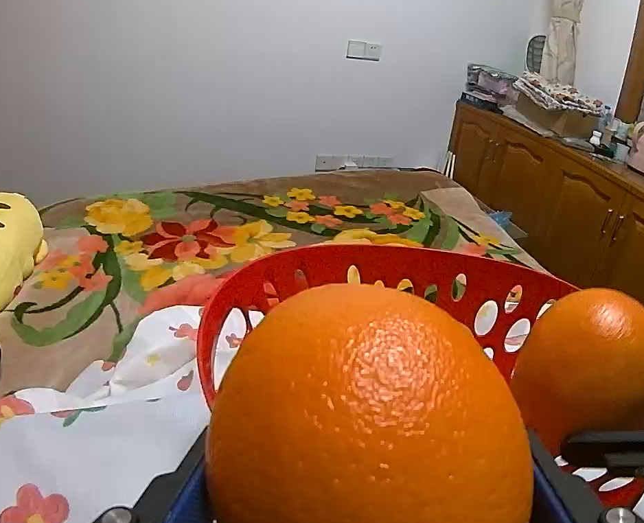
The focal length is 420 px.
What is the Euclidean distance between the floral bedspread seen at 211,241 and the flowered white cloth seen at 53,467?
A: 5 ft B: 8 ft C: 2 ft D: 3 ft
D: 3 ft

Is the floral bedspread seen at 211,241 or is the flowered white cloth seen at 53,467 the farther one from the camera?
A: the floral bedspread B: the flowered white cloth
A: the floral bedspread

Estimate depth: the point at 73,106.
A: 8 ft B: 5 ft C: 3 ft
B: 5 ft

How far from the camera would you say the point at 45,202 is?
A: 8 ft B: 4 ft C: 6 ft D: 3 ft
C: 6 ft

